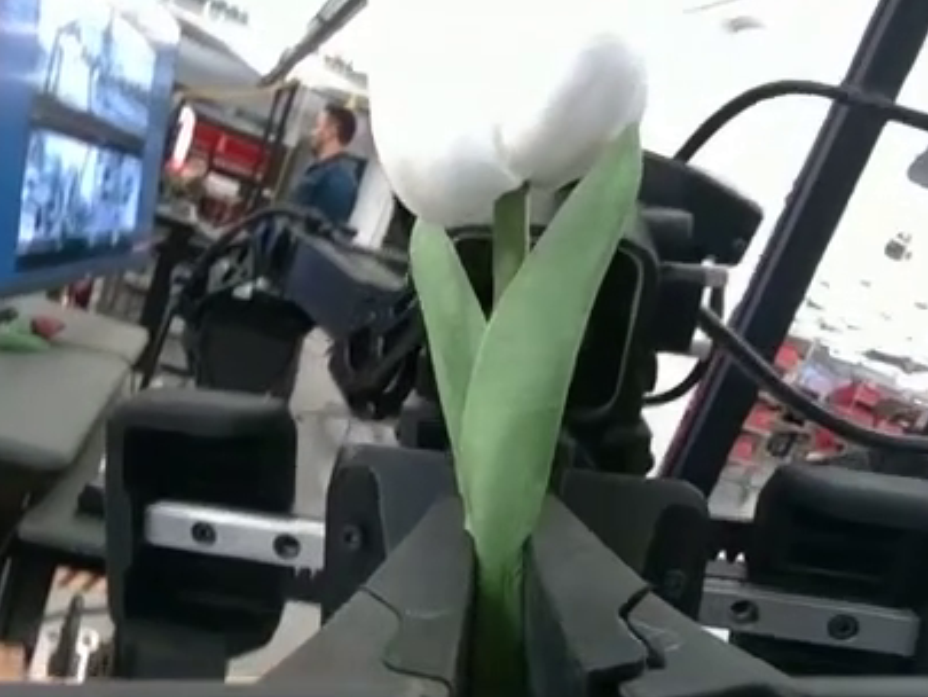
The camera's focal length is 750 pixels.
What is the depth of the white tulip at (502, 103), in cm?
9.6
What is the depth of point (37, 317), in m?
1.06
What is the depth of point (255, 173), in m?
4.58
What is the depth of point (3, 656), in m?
0.65
